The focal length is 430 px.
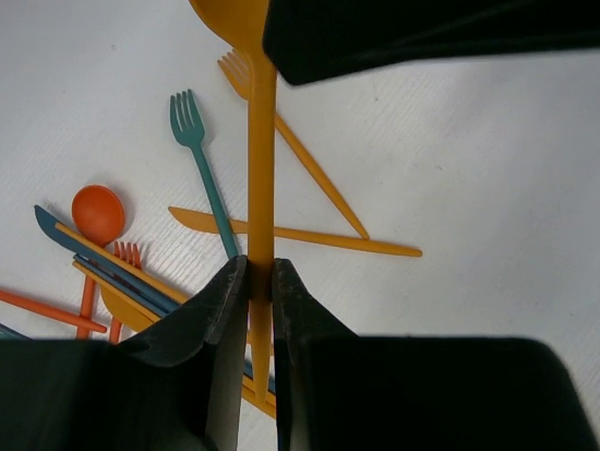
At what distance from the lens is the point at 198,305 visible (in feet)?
0.324

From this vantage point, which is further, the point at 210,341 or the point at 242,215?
the point at 242,215

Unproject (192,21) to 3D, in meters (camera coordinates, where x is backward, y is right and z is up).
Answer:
(-0.328, -0.085, 0.161)

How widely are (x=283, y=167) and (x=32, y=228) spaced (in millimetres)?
205

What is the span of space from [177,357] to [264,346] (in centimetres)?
8.6

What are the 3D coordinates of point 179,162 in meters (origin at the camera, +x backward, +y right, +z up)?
(-0.322, -0.093, 0.049)

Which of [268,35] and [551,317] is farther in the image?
[551,317]

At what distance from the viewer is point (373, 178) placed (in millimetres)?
315

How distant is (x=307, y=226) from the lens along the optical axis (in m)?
0.315

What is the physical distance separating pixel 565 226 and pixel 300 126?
201 millimetres

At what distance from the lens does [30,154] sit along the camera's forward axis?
328mm

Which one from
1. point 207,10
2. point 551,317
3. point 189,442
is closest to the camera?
point 189,442

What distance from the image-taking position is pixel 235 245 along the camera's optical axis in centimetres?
31.6

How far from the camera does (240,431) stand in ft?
1.015

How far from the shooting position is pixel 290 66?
0.084m

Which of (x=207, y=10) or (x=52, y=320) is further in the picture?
(x=52, y=320)

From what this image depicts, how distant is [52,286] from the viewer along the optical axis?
0.321 metres

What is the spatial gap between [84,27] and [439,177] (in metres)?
0.303

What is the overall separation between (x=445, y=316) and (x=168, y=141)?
0.242 metres

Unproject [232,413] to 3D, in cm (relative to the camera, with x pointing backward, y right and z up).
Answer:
(-10.5, -1.7, -4.6)

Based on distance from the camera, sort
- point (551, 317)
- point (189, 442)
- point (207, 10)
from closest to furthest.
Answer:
point (189, 442), point (207, 10), point (551, 317)

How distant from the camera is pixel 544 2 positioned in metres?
0.058

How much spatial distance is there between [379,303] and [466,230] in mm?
81
